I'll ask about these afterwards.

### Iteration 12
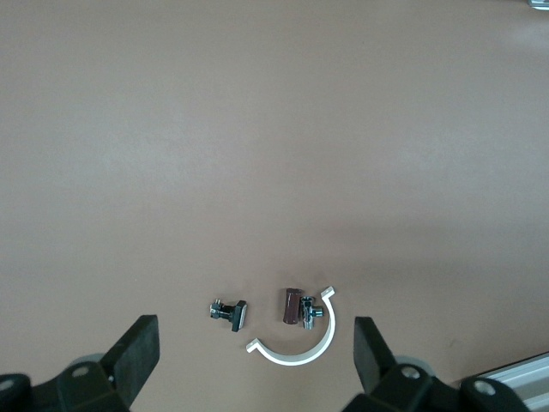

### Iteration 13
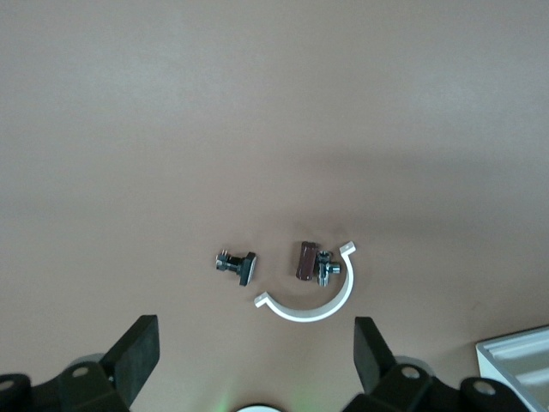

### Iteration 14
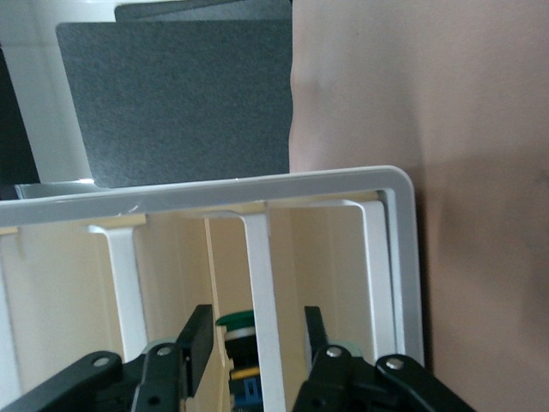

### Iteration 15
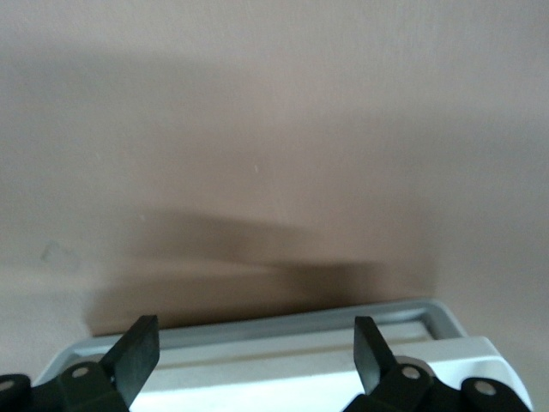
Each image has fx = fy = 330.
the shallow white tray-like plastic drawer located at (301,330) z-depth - 23.7 centimetres
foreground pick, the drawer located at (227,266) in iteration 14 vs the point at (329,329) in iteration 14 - the point at (329,329) in iteration 14
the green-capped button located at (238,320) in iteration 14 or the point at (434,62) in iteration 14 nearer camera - the point at (434,62) in iteration 14
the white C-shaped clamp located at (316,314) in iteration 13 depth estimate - 59.2 centimetres
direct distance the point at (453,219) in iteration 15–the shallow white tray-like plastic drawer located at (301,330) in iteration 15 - 12.7 centimetres
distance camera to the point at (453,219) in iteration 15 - 21.1 centimetres
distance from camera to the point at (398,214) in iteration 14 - 18.0 centimetres
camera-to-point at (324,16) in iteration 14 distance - 33.8 centimetres
